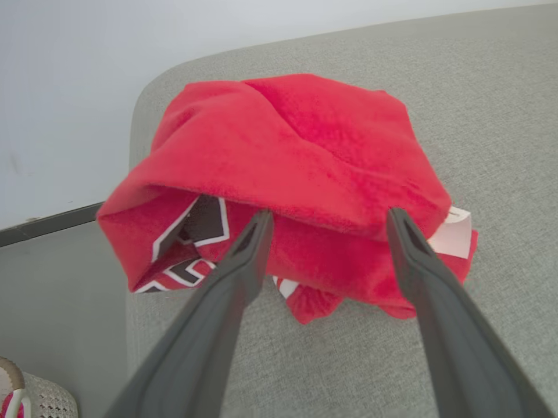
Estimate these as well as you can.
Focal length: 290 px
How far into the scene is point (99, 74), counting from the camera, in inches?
Approximately 17.9 in.
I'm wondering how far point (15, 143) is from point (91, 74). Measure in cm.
Approximately 21.0 cm.
